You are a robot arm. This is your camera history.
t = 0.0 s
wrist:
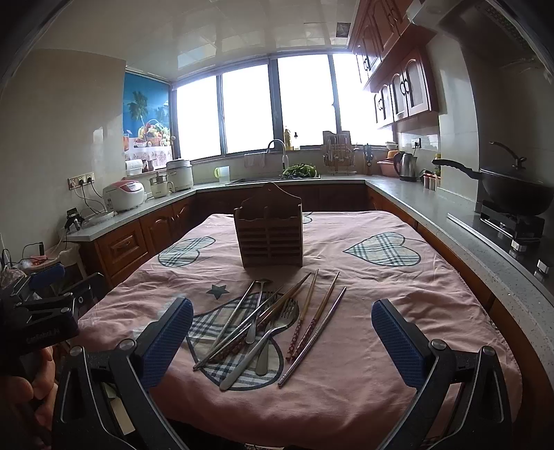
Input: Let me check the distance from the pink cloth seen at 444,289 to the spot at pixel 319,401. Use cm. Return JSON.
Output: {"result_cm": 32.2}
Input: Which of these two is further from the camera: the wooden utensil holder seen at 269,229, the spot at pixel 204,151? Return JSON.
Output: {"result": "spot at pixel 204,151"}
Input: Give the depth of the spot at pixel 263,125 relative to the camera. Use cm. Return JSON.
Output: {"result_cm": 218.5}
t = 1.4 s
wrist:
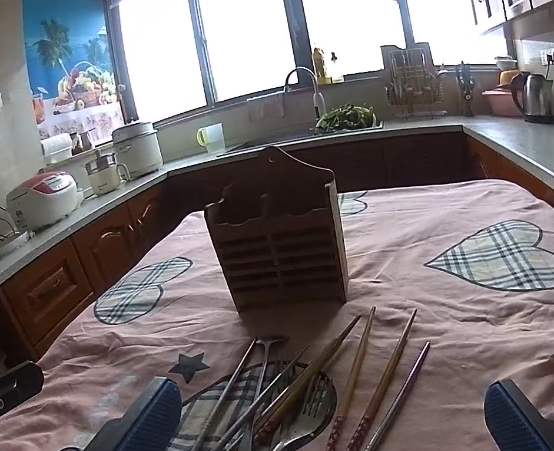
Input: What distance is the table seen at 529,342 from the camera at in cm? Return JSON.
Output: {"result_cm": 24.7}
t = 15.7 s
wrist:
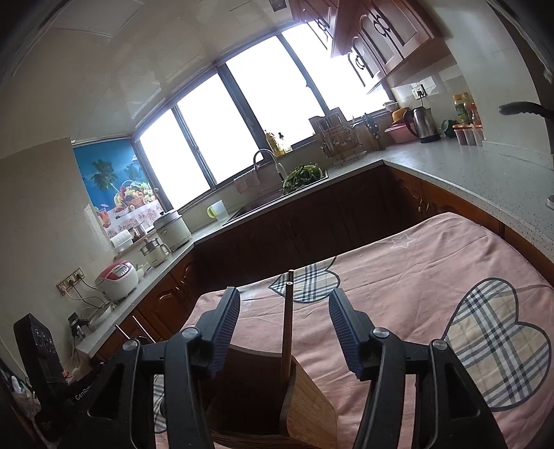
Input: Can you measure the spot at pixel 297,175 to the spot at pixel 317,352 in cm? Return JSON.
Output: {"result_cm": 131.9}
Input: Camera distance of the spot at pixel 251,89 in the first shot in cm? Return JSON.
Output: {"result_cm": 203.8}
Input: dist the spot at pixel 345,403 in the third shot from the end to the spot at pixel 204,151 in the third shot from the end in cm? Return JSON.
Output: {"result_cm": 275.5}
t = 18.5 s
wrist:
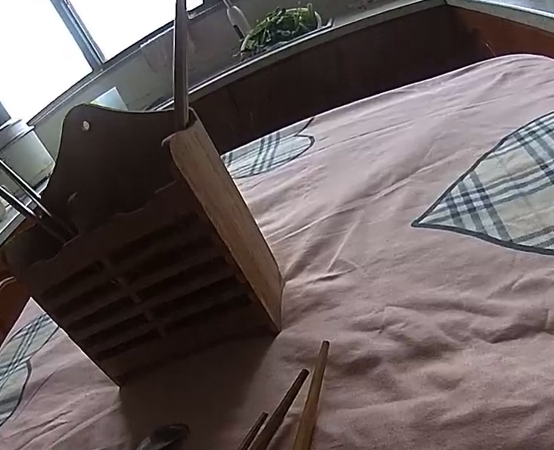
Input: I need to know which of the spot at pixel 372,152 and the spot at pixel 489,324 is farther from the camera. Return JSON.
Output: {"result": "spot at pixel 372,152"}
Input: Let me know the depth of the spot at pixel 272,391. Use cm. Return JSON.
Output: {"result_cm": 24.5}
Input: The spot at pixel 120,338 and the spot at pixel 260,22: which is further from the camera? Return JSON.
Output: {"result": "spot at pixel 260,22"}
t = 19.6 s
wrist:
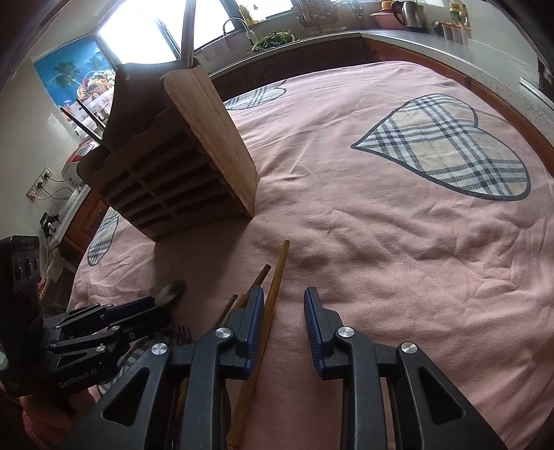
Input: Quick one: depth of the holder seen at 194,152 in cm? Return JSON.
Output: {"result_cm": 13.2}
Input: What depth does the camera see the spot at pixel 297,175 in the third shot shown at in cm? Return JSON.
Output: {"result_cm": 146.1}
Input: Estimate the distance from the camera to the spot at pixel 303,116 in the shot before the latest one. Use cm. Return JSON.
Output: {"result_cm": 144.8}
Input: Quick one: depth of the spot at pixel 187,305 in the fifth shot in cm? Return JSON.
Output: {"result_cm": 15.7}
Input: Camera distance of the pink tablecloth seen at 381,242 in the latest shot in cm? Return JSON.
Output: {"result_cm": 12.9}
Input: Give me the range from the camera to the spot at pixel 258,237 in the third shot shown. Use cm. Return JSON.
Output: {"result_cm": 141.8}
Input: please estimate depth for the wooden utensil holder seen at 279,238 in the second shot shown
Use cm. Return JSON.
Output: {"result_cm": 40.8}
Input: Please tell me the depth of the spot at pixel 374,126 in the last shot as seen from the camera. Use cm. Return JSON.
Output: {"result_cm": 20.4}
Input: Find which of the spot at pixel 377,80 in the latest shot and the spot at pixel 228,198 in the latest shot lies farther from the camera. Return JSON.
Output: {"result": "spot at pixel 377,80 in the latest shot"}
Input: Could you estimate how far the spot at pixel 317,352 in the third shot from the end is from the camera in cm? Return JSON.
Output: {"result_cm": 29.7}
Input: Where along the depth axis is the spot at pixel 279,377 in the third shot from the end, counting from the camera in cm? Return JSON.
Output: {"result_cm": 15.3}
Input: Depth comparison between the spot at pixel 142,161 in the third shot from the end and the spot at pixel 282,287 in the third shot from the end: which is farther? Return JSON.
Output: {"result": "spot at pixel 142,161 in the third shot from the end"}
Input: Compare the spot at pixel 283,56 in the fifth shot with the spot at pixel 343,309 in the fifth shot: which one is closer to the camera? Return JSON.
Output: {"result": "spot at pixel 343,309 in the fifth shot"}
